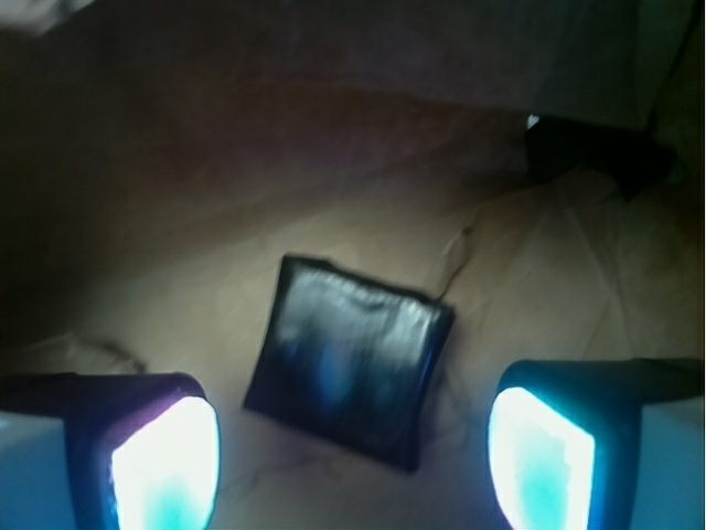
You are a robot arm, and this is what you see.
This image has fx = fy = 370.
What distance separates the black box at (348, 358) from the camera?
8.8 cm

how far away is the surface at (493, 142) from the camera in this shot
11.1 cm

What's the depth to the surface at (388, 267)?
11.5 cm

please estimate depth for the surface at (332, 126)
10.7 cm

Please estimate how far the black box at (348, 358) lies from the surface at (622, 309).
7.9 cm

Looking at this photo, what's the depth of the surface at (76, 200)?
10.5 cm

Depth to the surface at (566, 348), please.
10.1 cm

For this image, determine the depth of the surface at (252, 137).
10.5 cm

